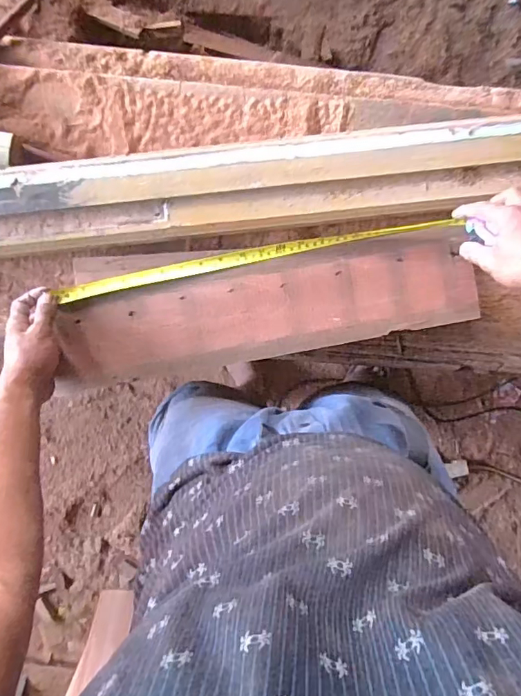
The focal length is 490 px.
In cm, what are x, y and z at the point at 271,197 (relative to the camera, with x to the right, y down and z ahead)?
(1.4, -20.1, 65.0)

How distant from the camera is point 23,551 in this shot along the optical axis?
0.399 metres

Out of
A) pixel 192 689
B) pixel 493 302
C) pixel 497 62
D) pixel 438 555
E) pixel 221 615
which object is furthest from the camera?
pixel 497 62

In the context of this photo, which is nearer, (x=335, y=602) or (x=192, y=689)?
(x=192, y=689)

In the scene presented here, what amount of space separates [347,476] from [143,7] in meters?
0.882

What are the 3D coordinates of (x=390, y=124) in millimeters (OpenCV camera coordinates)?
(186, -321, 697)

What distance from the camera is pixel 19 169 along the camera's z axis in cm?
62.8

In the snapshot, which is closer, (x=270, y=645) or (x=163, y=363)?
(x=270, y=645)

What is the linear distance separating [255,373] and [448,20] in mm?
1238

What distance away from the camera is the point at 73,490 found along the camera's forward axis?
140.2 centimetres

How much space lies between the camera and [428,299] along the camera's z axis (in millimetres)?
641

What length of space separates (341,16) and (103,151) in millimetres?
1170

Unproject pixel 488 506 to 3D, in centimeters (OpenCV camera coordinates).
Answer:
(74.3, 51.6, 158.2)

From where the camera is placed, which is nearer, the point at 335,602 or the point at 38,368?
the point at 335,602

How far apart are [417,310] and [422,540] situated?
0.390 meters

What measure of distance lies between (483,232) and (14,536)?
1.899 feet

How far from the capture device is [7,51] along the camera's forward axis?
2.200ft

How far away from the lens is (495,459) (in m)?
1.539

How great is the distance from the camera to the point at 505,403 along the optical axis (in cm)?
152.8

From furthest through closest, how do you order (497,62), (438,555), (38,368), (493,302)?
(497,62)
(493,302)
(38,368)
(438,555)

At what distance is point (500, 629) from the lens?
22.6 cm

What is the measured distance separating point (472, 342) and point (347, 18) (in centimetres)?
122.7

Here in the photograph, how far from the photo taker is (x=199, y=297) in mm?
640
